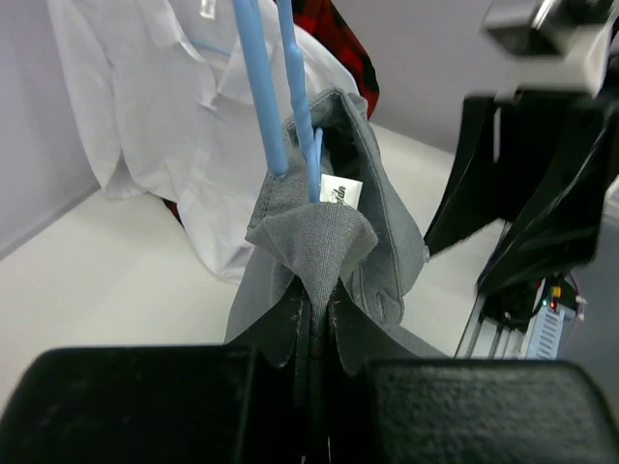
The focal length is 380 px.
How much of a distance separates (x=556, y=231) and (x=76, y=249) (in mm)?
696

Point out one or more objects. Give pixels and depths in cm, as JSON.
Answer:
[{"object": "white label", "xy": [338, 190], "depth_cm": 16.7}]

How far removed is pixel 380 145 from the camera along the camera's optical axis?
0.847 meters

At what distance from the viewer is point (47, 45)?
1.899 feet

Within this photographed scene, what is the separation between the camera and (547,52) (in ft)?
0.695

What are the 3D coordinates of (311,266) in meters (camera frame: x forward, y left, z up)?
(0.111, 0.001, -0.010)

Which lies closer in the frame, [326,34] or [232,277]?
[326,34]

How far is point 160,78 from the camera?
504 millimetres

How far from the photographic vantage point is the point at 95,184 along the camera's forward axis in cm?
75.4

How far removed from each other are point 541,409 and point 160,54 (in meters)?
0.538

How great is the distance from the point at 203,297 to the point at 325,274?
0.529 m

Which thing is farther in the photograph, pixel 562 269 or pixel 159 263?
pixel 159 263

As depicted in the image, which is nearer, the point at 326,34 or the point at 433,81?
the point at 326,34

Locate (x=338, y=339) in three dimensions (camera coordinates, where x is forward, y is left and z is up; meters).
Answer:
(0.082, -0.005, -0.023)

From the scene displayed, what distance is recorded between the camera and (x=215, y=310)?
0.586 meters

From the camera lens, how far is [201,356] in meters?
0.035

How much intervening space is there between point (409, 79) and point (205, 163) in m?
0.487

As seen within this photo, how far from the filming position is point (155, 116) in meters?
0.575
